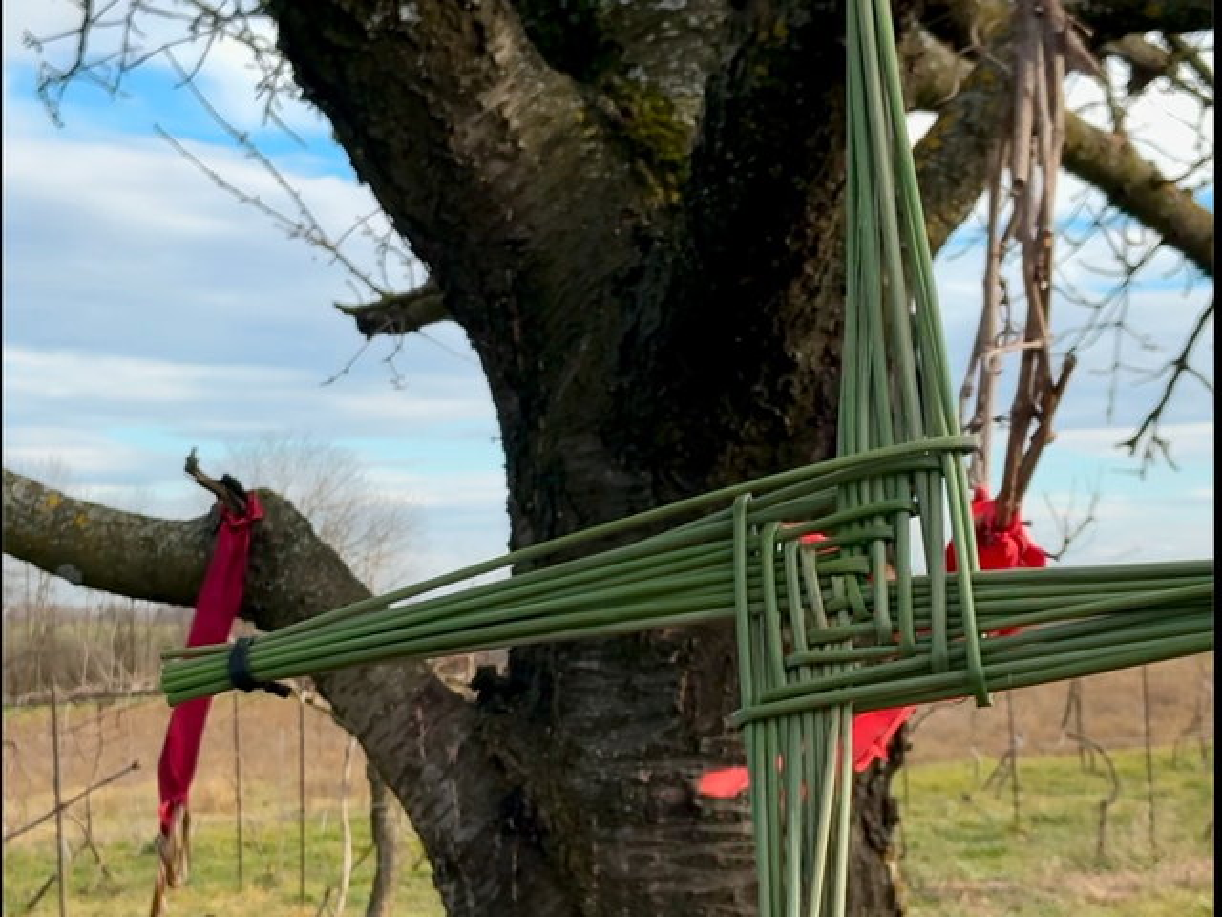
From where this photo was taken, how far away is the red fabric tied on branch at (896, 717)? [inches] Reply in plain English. I'd say 48.6 in.
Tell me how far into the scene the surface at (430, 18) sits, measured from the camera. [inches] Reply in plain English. It's 62.1 in away.
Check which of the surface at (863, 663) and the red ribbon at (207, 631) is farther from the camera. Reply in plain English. The red ribbon at (207, 631) is the farther one.
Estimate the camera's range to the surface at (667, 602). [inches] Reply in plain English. Approximately 43.6 in.
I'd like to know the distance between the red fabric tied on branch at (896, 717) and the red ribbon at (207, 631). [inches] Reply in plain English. Estimated: 29.3 in.
